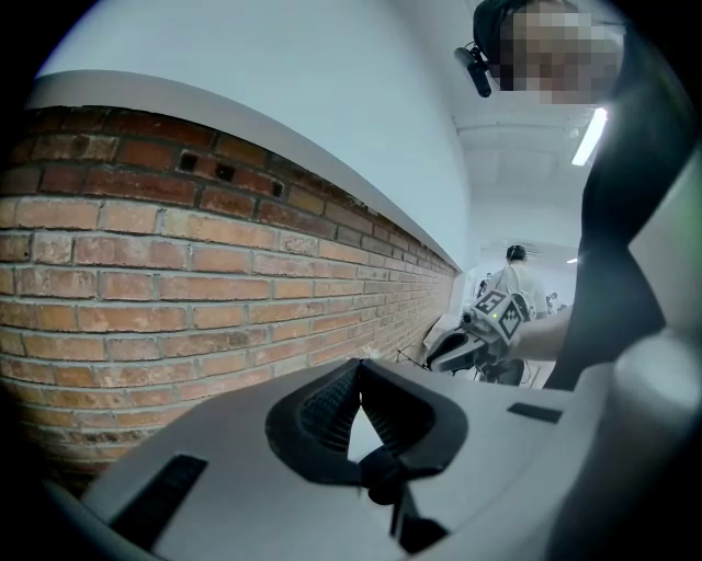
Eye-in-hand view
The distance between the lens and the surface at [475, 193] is 234.9 cm.
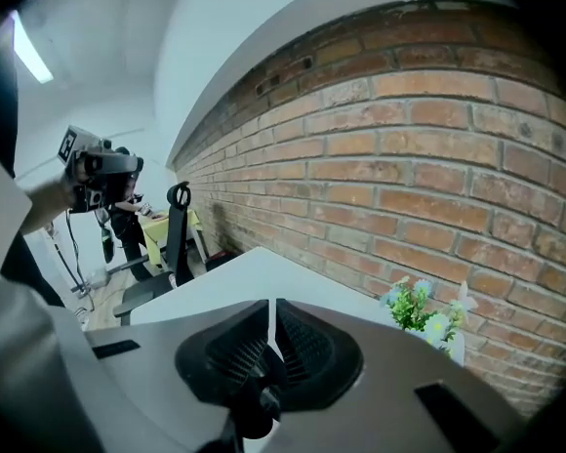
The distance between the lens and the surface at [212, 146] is 75.9 cm.
